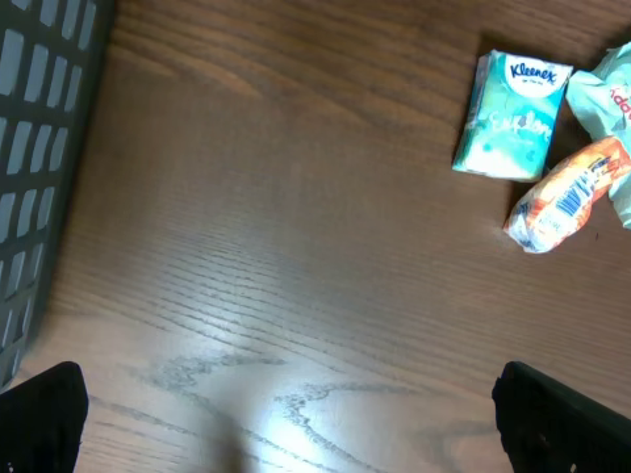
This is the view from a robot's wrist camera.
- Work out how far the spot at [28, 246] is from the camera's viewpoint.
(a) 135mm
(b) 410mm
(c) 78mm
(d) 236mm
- d
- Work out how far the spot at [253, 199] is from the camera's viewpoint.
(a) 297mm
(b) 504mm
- a
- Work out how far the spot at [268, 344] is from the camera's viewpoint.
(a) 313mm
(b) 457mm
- a
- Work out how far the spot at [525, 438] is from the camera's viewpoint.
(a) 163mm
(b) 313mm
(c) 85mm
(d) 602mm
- c
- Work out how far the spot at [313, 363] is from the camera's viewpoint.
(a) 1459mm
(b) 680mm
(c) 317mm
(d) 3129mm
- c
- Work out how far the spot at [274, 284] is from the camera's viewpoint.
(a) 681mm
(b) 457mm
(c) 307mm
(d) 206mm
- c
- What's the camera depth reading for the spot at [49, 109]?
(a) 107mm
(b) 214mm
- b
